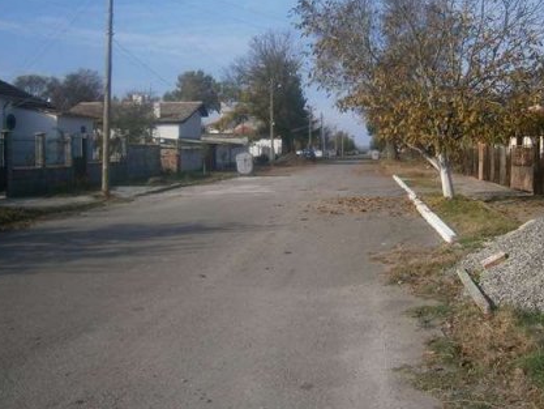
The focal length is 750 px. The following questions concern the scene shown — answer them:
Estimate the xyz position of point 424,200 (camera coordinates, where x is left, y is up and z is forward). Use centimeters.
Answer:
(-472, 12, 2289)

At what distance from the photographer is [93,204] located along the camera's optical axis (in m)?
24.2

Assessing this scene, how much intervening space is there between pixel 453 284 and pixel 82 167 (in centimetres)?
2506

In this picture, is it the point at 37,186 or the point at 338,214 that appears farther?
the point at 37,186

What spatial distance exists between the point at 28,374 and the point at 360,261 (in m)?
6.57

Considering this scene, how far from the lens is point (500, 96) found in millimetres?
20563

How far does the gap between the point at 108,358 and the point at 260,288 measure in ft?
11.1

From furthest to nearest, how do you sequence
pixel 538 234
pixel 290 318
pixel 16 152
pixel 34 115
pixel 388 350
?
pixel 34 115 > pixel 16 152 > pixel 538 234 > pixel 290 318 > pixel 388 350

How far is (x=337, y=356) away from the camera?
663 cm

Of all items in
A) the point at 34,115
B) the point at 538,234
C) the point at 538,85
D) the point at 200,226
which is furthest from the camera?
the point at 34,115

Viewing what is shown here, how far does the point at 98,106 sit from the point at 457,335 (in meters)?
56.0

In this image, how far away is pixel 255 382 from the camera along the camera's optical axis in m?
5.91

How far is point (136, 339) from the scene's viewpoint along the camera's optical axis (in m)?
7.24

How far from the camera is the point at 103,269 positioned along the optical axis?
1118cm

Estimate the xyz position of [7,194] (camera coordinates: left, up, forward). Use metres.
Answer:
(8.83, 0.36, 25.57)

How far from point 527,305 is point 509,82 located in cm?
1390

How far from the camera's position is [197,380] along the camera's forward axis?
5.95 m

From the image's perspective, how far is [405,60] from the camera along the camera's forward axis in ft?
69.6

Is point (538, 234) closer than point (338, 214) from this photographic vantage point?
Yes

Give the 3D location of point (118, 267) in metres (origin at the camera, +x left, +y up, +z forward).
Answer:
(2.30, -0.93, 11.40)

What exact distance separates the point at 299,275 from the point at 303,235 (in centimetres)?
444

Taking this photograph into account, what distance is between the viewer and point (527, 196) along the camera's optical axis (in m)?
23.7

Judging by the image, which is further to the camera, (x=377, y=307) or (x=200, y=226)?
(x=200, y=226)
